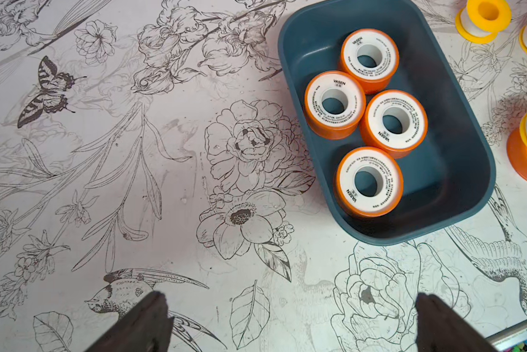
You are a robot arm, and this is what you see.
Sideways direction to move the gripper toward the yellow spool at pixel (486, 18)? Answer in JSON.

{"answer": "right"}

Which way in the image should the gripper move, vertically, to close in on the yellow spool? Reply with up or down. Answer in JSON.

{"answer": "up"}

